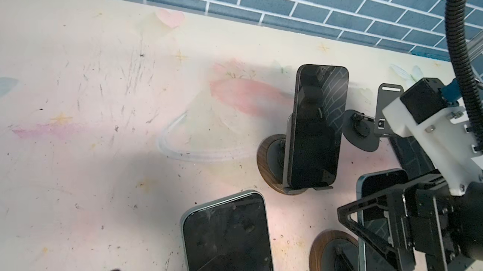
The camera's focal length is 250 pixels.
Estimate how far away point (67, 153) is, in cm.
30.9
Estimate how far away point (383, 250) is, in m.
0.203
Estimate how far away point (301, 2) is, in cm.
56.1
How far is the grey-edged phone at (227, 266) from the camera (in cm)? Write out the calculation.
True span ≈ 7.2 cm
Edges: (187, 269), (272, 263)
Span in the image = √((272 - 187)² + (269 - 263)²) = 85 px
Distance = focal length · true span / span in the image = 250 · 7.2 / 85 = 21.2 cm
